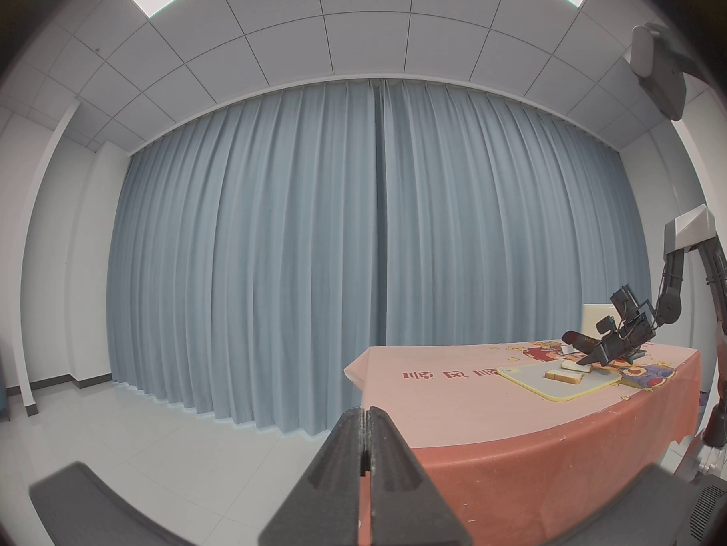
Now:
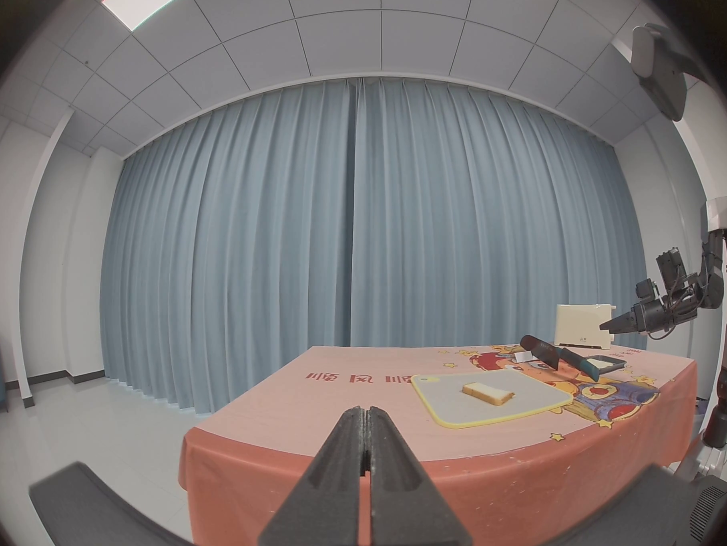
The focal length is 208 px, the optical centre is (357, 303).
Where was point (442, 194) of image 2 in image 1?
[469, 198]
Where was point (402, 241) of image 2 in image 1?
[433, 243]
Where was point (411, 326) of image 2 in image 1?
[442, 325]
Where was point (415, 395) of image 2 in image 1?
[513, 383]
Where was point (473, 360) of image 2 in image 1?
[526, 354]
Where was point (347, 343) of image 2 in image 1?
[384, 342]
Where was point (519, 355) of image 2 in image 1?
[564, 348]
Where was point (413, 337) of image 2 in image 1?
[444, 336]
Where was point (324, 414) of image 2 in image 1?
[465, 407]
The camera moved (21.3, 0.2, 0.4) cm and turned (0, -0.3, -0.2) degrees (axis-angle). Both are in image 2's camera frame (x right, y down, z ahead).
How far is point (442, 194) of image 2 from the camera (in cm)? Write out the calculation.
Same point in image 1: (469, 198)
Lens distortion: too large to triangulate
Depth ≈ 120.3 cm
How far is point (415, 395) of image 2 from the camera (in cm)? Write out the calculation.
Same point in image 1: (513, 383)
Lens distortion: too large to triangulate
Depth ≈ 33.1 cm
